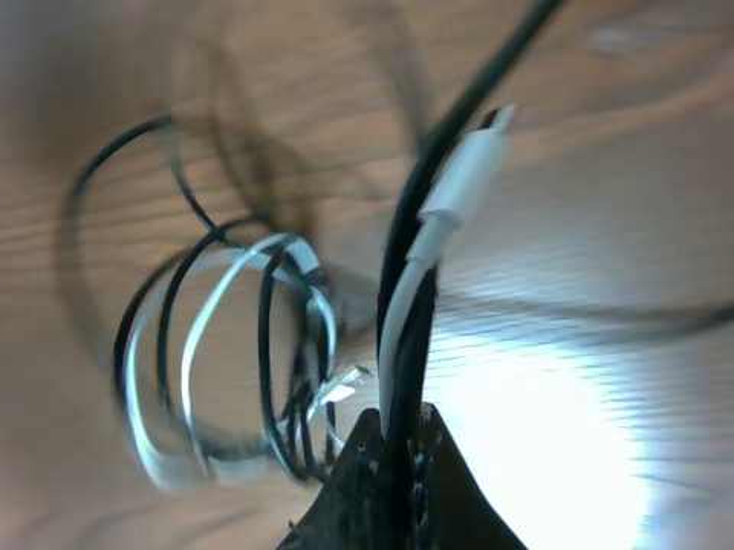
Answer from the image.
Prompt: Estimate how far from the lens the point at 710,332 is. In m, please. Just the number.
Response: 0.221

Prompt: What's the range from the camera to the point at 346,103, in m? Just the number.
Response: 0.256

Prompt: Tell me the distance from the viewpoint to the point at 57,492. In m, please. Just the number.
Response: 0.447

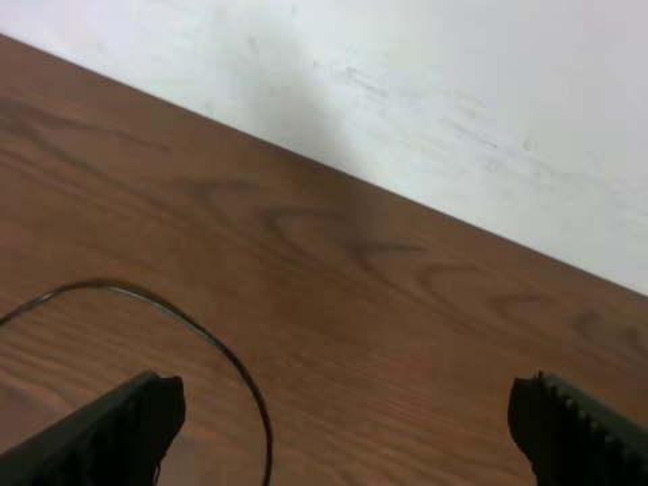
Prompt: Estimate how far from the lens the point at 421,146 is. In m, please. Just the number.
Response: 0.503

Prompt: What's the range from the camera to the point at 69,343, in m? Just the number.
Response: 0.405

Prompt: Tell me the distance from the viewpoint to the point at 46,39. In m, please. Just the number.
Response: 0.514

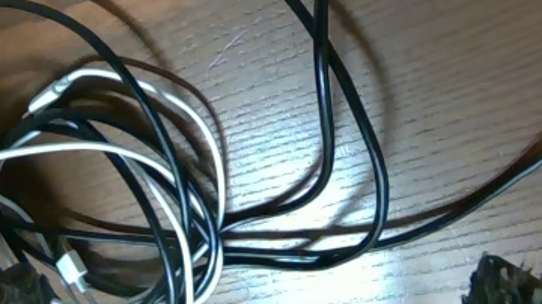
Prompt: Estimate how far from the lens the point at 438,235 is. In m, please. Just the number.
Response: 0.226

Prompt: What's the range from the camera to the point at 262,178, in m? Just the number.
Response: 0.226

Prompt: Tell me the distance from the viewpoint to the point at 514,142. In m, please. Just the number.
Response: 0.203

